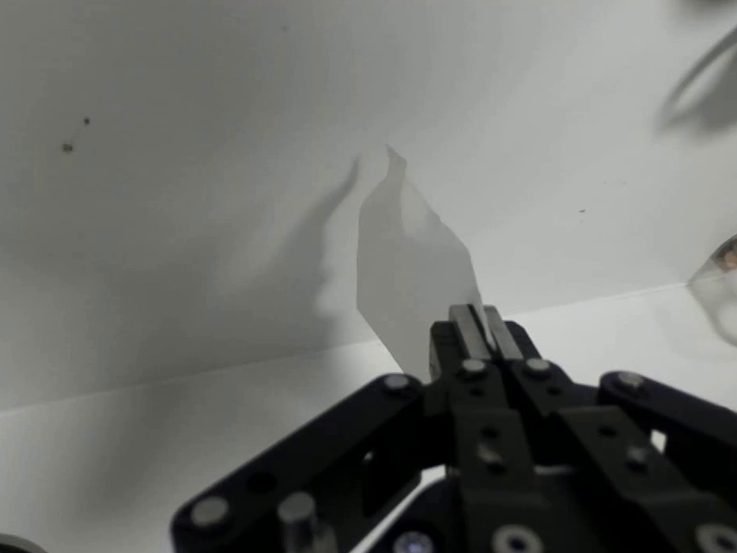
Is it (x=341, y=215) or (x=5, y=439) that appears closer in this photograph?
(x=341, y=215)

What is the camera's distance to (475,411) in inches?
3.98

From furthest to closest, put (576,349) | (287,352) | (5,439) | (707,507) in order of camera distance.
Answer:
(576,349) > (287,352) > (5,439) > (707,507)

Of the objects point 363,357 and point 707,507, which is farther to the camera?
point 363,357

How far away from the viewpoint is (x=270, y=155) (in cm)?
31.2

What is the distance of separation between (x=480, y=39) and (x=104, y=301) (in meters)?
0.287

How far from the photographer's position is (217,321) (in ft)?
1.398

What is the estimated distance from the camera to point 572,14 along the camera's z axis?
30.6 centimetres

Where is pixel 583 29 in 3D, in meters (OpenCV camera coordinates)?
(0.126, -0.145, 0.318)

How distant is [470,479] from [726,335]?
0.765 m

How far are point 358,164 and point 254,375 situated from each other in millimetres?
243

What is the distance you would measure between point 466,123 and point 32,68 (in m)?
0.236

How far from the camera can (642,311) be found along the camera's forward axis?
0.687m

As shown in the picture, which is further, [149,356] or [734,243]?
[734,243]

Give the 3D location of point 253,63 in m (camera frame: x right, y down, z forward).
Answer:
(-0.056, -0.103, 0.263)

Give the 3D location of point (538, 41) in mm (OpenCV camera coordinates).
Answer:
(98, -136, 313)

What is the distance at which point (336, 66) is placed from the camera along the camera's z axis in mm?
280

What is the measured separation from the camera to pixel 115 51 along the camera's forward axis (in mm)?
236

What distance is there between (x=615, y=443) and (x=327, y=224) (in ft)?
0.990

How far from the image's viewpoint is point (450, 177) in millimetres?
385

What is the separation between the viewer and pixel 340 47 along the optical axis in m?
0.272

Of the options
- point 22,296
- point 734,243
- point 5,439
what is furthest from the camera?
point 734,243

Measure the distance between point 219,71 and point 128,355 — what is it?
0.256 m
